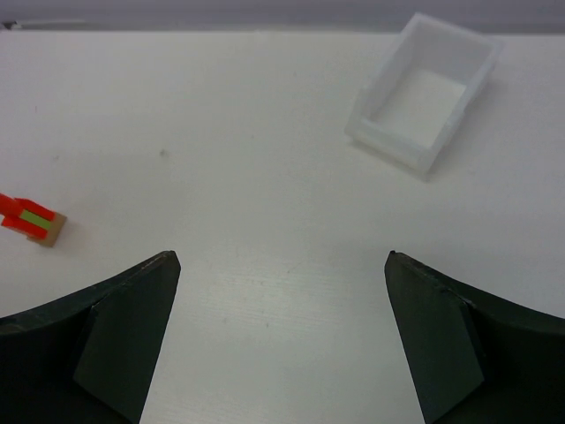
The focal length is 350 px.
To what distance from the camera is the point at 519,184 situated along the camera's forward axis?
429mm

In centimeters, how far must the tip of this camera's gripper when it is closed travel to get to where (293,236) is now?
30.3

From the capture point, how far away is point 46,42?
27.30 inches

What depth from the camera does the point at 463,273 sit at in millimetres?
400

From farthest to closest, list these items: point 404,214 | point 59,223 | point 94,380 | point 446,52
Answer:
1. point 59,223
2. point 446,52
3. point 404,214
4. point 94,380

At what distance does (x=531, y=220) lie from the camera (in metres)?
0.410

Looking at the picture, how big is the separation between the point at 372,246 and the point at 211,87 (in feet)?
1.204

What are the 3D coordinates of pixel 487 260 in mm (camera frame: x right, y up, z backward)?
(243, -58, -401)

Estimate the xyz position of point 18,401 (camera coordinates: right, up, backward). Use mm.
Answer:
(-48, -35, -64)

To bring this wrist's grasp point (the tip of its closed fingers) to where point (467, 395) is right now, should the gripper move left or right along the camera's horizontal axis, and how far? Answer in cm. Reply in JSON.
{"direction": "right", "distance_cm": 4.5}

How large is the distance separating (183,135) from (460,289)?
509mm

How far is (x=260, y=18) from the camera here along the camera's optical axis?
61.5 centimetres

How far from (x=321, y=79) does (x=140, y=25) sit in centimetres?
39.2

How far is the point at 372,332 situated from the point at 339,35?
462mm

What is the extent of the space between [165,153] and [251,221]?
185 millimetres

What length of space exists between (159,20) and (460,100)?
0.564 meters

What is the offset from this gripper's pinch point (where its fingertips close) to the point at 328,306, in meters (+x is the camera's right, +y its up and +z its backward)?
(0.058, -0.092, -0.262)

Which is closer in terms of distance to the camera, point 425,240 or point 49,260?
point 425,240

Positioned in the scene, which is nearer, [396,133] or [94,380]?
[94,380]

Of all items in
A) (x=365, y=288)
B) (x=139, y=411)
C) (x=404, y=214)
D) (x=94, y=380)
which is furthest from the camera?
(x=404, y=214)

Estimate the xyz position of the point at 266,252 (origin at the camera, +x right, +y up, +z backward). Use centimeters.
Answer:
(-1.7, -5.3, -44.9)

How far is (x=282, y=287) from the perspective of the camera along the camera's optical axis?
0.428m

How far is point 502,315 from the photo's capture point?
76 mm

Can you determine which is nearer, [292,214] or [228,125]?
[292,214]

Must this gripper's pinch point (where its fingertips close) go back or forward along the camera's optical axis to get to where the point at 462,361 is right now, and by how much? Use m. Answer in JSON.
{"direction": "back", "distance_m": 0.065}

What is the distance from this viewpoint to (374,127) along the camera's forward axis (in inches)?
17.53

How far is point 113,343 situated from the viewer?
3.69 inches
